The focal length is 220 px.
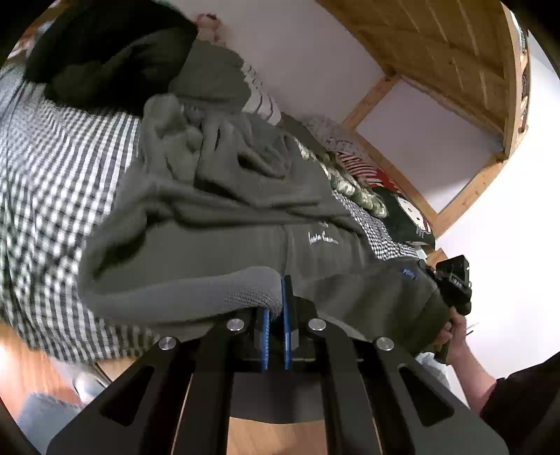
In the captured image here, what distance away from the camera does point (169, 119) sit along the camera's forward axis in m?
0.262

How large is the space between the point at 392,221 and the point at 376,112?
46.96 inches

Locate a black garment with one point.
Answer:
[105, 53]

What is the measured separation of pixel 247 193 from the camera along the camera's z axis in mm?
284

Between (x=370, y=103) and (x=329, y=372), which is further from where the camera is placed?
(x=370, y=103)

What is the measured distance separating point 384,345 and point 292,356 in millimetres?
37

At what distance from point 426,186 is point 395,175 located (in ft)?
0.835

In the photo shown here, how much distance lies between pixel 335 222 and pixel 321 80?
1380mm

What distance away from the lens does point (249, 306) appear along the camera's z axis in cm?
10.2

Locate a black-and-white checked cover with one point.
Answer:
[53,182]

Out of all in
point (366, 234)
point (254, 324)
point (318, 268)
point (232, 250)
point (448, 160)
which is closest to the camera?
point (254, 324)

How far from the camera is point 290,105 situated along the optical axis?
1369mm

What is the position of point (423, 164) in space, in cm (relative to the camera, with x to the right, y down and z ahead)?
(96.7, -45.5, 115.5)

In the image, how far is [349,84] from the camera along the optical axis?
1.362 meters

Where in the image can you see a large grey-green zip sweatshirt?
(217,245)

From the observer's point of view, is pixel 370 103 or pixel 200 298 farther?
pixel 370 103

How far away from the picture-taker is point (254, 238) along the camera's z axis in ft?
0.860

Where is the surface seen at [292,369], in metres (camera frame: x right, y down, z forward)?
(0.006, 0.051, 0.070)

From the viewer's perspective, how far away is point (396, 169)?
131.8 cm

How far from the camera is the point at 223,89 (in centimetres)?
56.0
